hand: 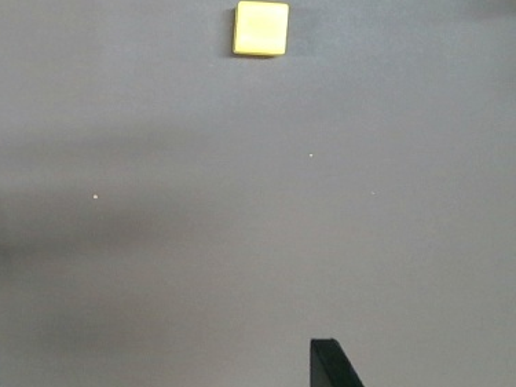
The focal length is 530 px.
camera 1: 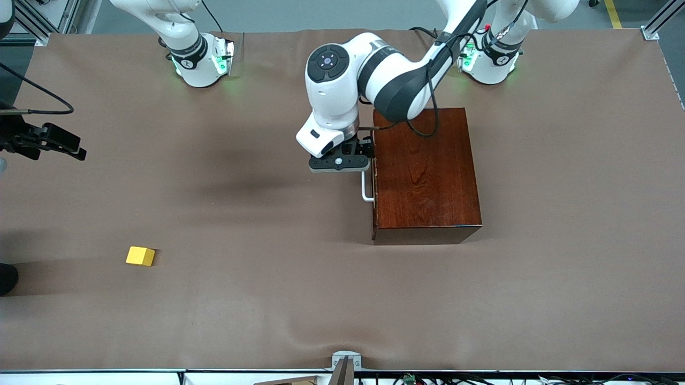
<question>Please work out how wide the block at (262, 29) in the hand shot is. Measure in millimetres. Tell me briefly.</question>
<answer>The block at (262, 29) in the hand shot: about 56 millimeters.</answer>
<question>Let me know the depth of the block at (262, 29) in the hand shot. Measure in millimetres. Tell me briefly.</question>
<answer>About 530 millimeters from the camera.</answer>
